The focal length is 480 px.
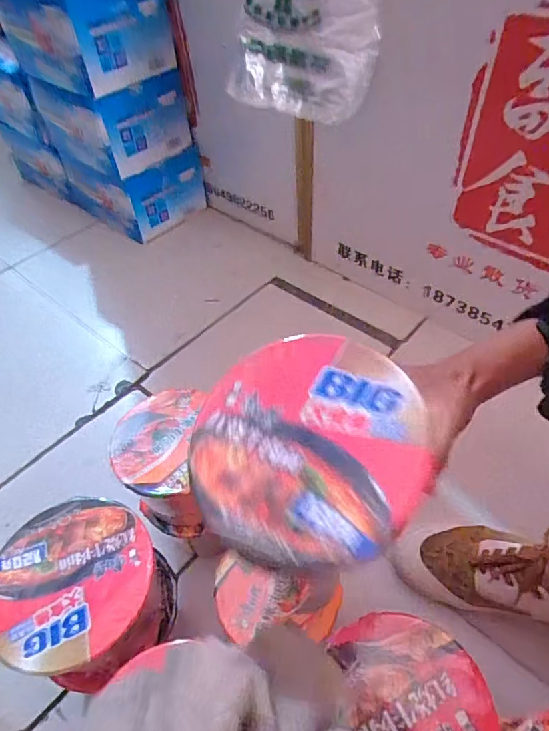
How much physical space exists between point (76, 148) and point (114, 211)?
5.74 inches

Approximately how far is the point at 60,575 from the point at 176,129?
0.935 m

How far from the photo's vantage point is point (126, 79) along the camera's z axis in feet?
3.015

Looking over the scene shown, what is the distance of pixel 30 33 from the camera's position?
88.1 centimetres

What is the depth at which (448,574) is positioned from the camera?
1.847 feet

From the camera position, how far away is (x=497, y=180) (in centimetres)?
67.0

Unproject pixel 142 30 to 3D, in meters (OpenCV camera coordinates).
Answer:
(-0.234, -0.598, 0.859)

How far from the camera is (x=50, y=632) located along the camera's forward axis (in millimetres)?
398

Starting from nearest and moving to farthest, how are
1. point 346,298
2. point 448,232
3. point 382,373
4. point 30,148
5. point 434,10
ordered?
point 382,373 < point 434,10 < point 448,232 < point 346,298 < point 30,148

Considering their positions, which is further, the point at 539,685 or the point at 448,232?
the point at 448,232

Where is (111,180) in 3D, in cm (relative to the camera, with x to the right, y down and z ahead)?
(-34.3, -38.9, 101.5)

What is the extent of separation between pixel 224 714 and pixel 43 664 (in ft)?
0.838

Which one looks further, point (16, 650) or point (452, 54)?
point (452, 54)

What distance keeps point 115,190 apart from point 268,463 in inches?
36.55

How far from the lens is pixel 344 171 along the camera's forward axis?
822 millimetres

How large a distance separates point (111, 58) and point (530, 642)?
1102 mm

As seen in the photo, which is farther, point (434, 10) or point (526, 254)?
point (526, 254)

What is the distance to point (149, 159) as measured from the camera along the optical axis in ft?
3.383

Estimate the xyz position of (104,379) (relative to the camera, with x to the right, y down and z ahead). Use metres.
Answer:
(-0.301, 0.024, 0.857)

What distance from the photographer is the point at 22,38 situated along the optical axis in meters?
0.907

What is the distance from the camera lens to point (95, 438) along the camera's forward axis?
0.769m

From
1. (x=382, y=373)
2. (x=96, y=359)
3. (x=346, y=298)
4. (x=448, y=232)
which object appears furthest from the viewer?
(x=346, y=298)

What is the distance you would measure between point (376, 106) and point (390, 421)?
24.29 inches
